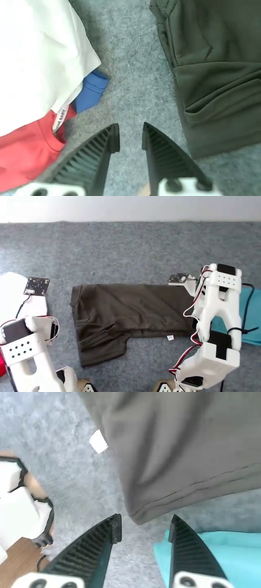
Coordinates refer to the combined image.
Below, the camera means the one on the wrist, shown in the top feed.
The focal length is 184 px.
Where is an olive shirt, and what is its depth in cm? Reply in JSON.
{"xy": [212, 61], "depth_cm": 19.8}
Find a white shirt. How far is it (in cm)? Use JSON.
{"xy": [32, 61], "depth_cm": 14.8}
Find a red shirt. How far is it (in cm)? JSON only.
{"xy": [25, 155], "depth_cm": 20.9}
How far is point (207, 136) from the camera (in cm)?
21.1
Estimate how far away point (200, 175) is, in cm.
8.1
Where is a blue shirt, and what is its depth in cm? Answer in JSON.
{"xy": [92, 92], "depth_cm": 20.7}
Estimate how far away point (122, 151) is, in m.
0.225
